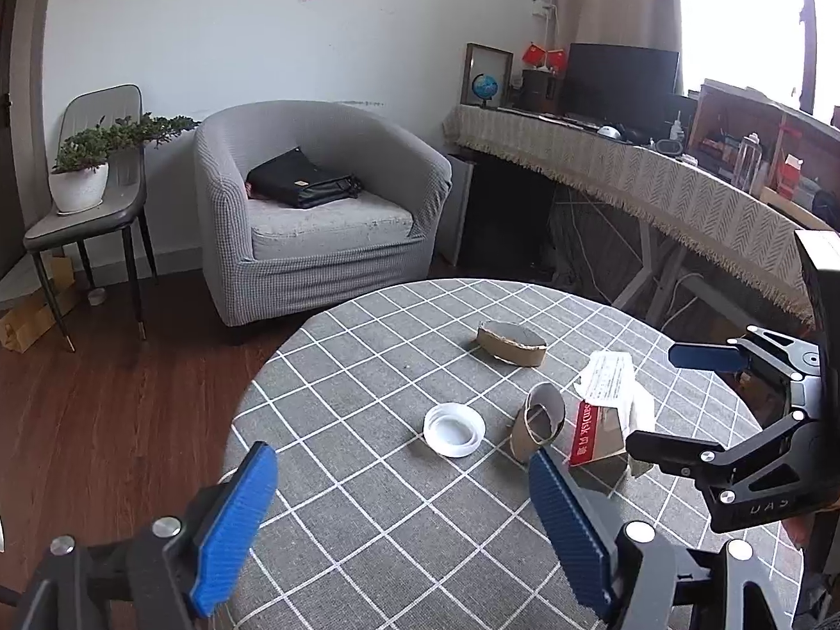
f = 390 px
> Is the white plastic lid's width under 2 cm? True or false?
false
> Let me know the depth of the grey armchair. [cm] Reply in plain English.
106.9 cm from the camera.
> So which is further, the crumpled white paper or the long desk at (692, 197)? Reply in plain English.
The long desk is more distant.
> What distance separates the white plastic lid from the camera, in cm? Reply in plain English.
It's about 25.9 cm away.
> What's the camera depth reading for the potted plant, in cm? Reply in plain English.
It's about 82.1 cm away.
> Ranking the red-printed carton and the round checked table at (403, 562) by distance from the camera, which comes out farther? Reply in plain English.
The red-printed carton is more distant.
